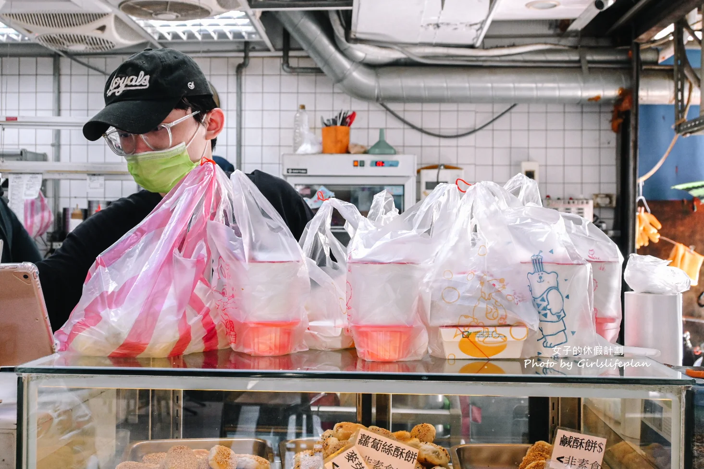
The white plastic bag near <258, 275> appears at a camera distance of 4.8 ft.
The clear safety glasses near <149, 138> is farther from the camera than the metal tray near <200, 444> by 1.0 ft.
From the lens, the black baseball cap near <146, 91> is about 5.9 ft away.
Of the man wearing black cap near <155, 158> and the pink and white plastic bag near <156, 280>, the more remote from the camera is the man wearing black cap.
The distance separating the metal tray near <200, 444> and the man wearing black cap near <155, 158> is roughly 2.1 ft.
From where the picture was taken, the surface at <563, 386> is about 4.4 ft away.
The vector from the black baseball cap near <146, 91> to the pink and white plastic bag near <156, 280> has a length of 1.6 ft.
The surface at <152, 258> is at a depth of 4.9 ft.
